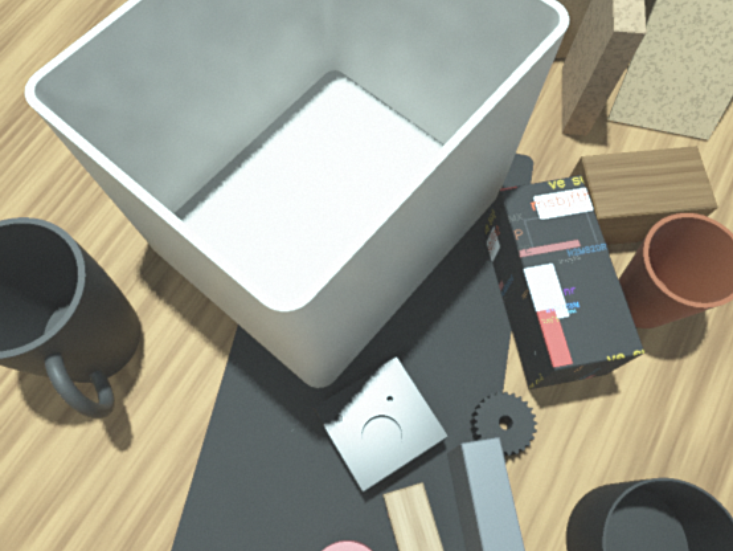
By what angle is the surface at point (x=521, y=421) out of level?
around 0°

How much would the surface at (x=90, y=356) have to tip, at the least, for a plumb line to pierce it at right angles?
around 86°

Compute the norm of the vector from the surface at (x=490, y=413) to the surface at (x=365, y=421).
around 8.6 cm

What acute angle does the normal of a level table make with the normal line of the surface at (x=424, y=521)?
around 1°

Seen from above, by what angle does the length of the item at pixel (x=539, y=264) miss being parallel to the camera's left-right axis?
around 79°

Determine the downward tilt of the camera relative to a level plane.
around 67°

